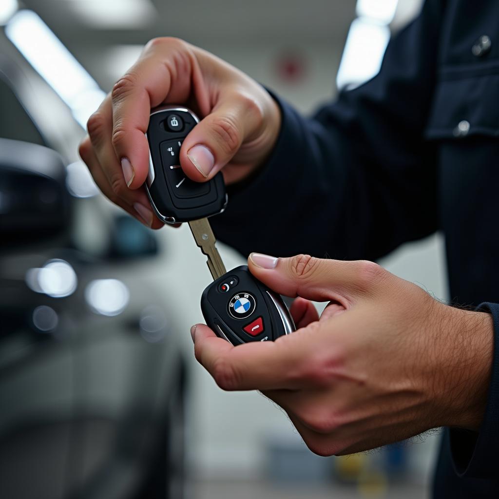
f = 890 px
Q1. Find the true width of the black key fob near (171, 175).
A1. 0.043 m

Q2. Quick question, how long is the black key fob near (171, 175)?
A2. 0.068 m

